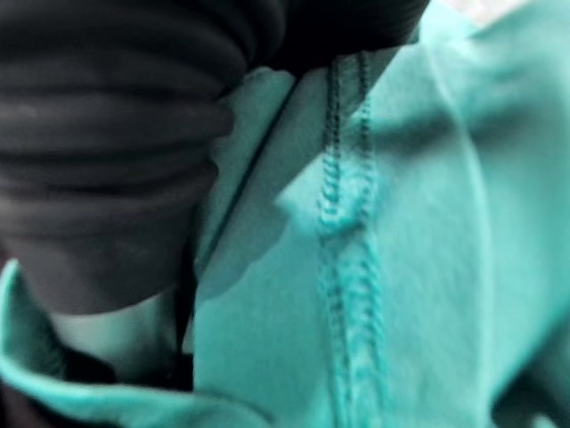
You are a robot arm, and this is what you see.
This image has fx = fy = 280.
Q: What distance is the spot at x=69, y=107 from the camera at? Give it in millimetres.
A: 76
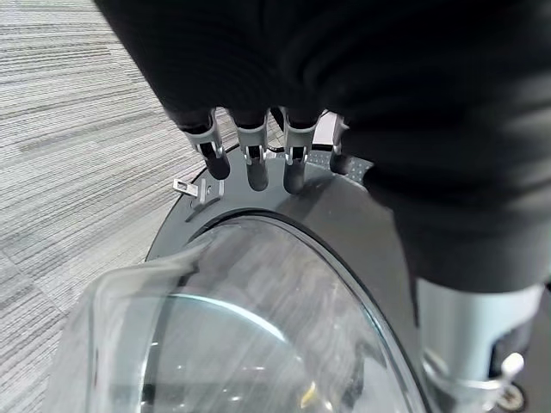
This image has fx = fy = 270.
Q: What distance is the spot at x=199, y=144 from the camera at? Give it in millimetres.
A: 134
